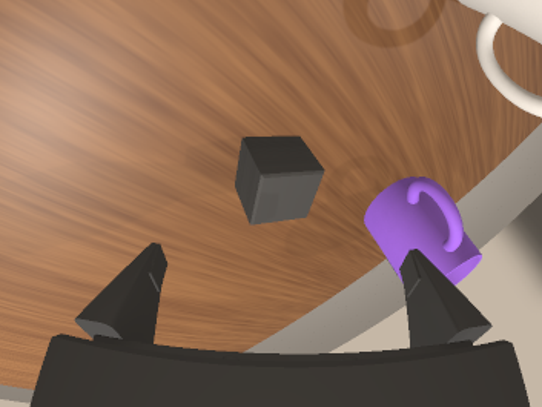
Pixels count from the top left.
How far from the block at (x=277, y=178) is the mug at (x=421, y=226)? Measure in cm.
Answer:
~12.9 cm.
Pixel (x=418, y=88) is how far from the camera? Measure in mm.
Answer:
~168 mm.
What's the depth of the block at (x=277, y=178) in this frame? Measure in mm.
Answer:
~137 mm.
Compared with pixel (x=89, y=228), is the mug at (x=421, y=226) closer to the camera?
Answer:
No.
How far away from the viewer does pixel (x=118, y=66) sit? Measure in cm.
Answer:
~10.6 cm.
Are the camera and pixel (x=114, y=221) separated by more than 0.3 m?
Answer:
No.
